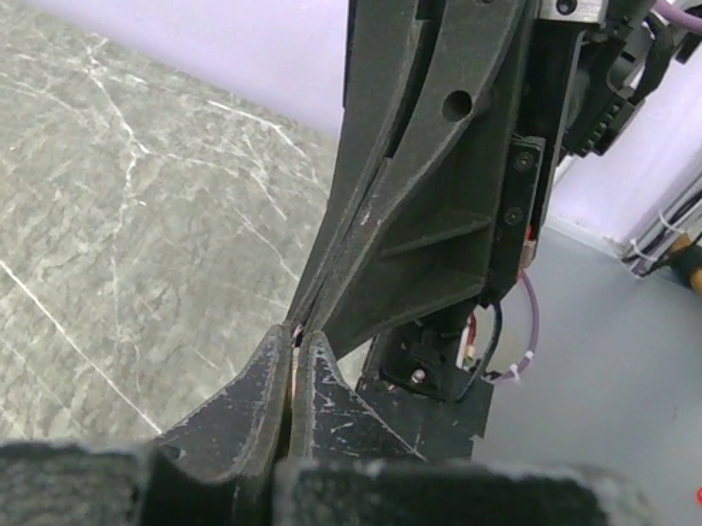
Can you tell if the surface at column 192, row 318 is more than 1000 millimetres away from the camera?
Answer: No
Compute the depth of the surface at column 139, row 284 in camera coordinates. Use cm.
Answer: Depth: 57.2 centimetres.
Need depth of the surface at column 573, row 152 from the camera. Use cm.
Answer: It's about 32.0 centimetres away.
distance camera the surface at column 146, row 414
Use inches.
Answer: The camera is 19.2 inches from the surface at column 146, row 414.
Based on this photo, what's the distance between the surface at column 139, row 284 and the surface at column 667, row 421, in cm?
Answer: Somewhere around 56.5 centimetres.
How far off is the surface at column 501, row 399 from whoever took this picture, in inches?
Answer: I'd estimate 24.1 inches.
